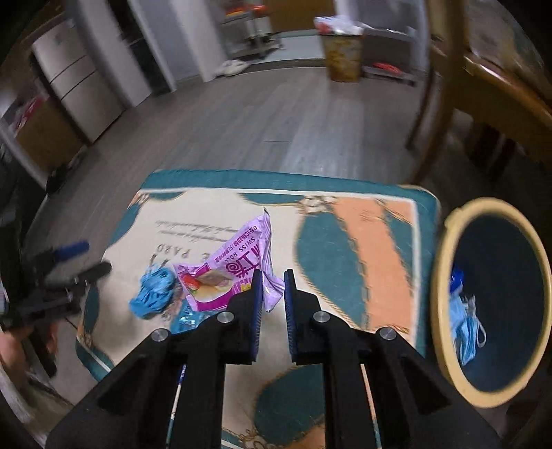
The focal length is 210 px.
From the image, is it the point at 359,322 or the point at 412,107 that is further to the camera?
the point at 412,107

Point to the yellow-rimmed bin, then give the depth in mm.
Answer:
[445,276], 150 mm

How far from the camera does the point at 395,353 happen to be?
55mm

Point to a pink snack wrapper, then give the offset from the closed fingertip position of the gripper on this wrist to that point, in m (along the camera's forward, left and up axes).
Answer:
(238, 273), offset (0.017, 0.026, 0.003)

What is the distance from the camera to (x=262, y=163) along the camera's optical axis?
673mm

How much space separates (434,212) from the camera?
0.23m

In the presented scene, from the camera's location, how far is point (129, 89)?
161.8 centimetres

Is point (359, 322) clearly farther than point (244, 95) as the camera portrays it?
No

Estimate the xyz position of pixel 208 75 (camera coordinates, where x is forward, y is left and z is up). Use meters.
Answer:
(1.389, 0.545, 1.265)

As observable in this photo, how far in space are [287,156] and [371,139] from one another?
0.30m

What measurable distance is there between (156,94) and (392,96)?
7.416ft

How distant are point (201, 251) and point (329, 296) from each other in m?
0.17

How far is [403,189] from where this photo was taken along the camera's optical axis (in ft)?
0.80

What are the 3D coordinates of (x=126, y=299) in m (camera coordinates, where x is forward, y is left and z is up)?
(0.249, 0.221, -0.110)

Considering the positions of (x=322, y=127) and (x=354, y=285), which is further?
(x=322, y=127)

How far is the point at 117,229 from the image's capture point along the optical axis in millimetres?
331

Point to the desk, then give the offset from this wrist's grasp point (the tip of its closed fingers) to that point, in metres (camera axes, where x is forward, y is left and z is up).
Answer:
(355,242), offset (0.096, -0.091, 0.019)

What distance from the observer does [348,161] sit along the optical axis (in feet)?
1.97

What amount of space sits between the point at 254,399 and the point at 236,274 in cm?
14.0

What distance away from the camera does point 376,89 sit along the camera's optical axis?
0.83 metres
